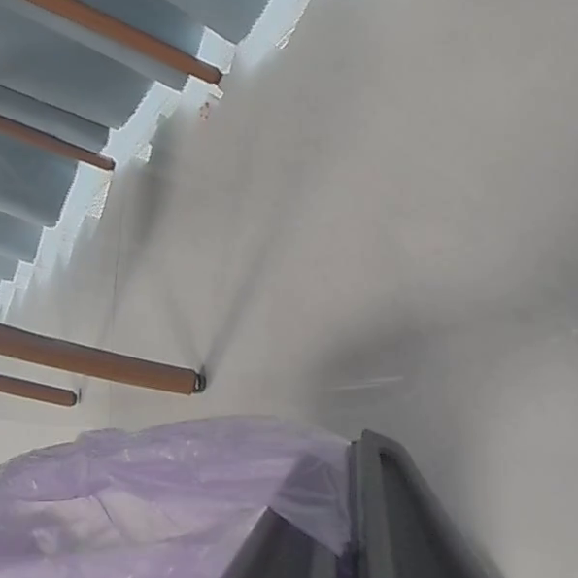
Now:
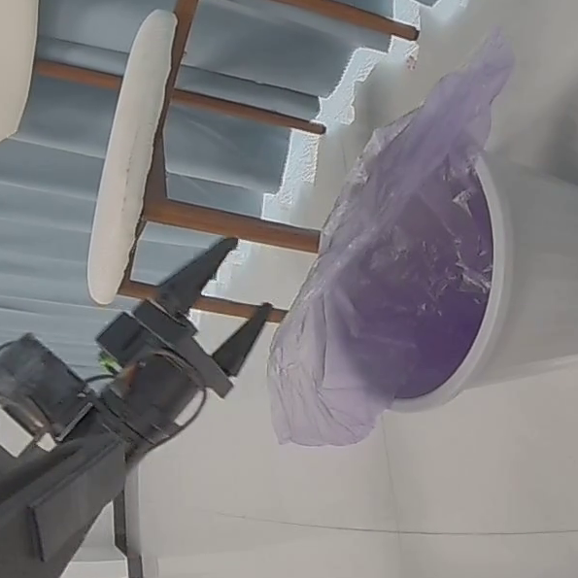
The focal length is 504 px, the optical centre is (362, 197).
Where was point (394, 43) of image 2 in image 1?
[191, 83]
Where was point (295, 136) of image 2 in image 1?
[81, 168]
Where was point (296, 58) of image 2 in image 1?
[83, 79]
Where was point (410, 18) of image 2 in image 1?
[214, 57]
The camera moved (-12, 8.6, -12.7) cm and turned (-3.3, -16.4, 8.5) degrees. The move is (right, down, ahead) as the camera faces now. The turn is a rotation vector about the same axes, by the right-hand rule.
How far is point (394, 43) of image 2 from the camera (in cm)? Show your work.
Match in image 1: (191, 83)
Lens distortion: too large to triangulate
Depth by eye ≈ 90.4 cm
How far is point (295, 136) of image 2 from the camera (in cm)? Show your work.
Match in image 1: (81, 168)
Lens distortion: too large to triangulate
Depth by eye ≈ 114.4 cm
